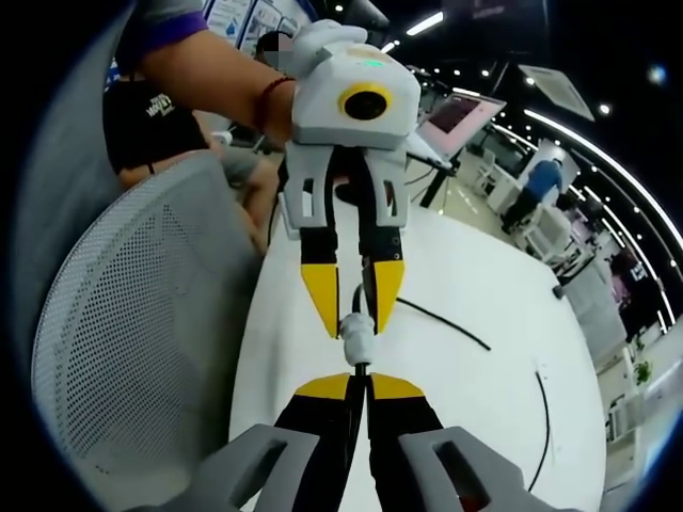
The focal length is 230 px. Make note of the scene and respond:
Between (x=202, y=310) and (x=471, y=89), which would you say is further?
(x=471, y=89)

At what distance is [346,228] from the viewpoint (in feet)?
1.398

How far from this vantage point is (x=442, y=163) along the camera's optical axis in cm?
48.4

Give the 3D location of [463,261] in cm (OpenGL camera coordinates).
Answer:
(27.1, 1.1, -49.9)

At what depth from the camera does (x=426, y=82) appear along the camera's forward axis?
12.197ft

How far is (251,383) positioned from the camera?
0.655ft

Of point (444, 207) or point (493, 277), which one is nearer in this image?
point (493, 277)

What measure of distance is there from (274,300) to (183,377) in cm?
15.3

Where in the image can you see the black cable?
(362,371)

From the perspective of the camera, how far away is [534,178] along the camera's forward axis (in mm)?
2117

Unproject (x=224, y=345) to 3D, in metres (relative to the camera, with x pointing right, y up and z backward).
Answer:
(-0.153, -0.095, -0.231)

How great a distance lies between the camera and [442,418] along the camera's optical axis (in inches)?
9.16

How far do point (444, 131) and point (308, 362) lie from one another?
25.75 inches

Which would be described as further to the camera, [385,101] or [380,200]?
[380,200]

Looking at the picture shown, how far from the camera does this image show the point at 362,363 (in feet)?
0.376

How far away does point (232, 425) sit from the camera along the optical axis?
0.160 m

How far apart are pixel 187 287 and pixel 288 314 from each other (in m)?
0.130

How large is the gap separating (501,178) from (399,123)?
13.428 feet
